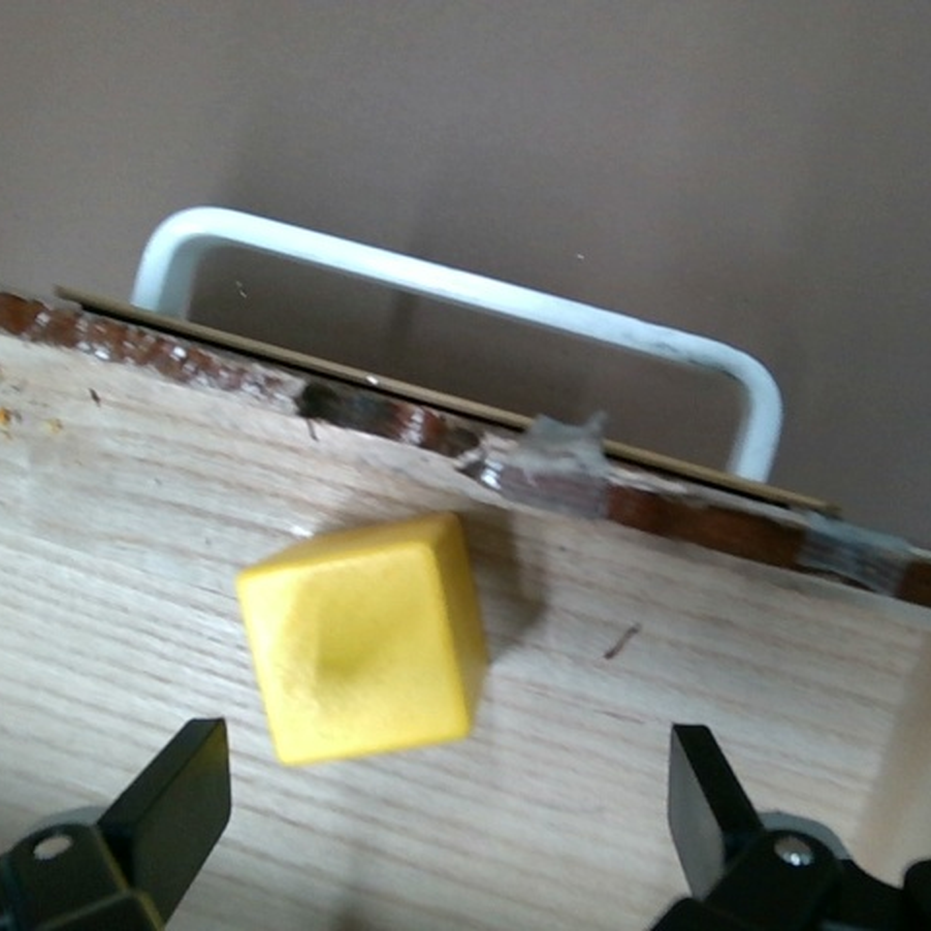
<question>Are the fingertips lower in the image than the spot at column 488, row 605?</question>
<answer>Yep.</answer>
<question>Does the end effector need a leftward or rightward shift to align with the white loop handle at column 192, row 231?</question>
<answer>I'm going with left.</answer>
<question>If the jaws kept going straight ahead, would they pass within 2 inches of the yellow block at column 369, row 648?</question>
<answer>yep</answer>
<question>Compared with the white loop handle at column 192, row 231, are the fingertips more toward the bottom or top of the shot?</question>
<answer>The fingertips are nearer the bottom of the shot than the white loop handle at column 192, row 231.</answer>
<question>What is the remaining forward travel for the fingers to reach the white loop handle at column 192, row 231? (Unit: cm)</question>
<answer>About 4 centimeters along the axis.</answer>
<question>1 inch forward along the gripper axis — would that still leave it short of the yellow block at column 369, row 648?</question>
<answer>nope</answer>
